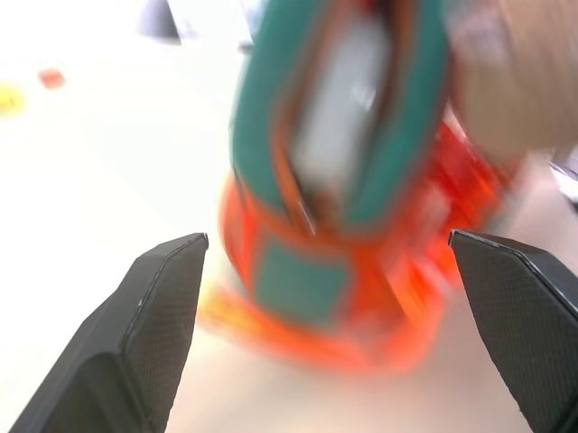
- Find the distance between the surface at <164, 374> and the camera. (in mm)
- 70 millimeters
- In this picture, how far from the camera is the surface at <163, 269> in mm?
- 72 millimeters
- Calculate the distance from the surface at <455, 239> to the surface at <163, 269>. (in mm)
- 78 millimeters
